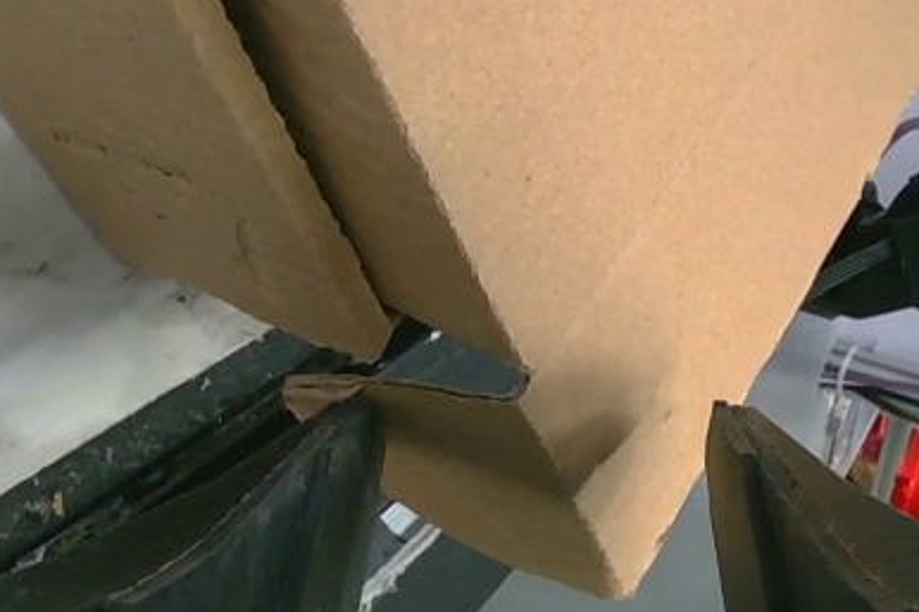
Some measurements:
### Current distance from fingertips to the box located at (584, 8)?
About 6.6 centimeters straight-line.

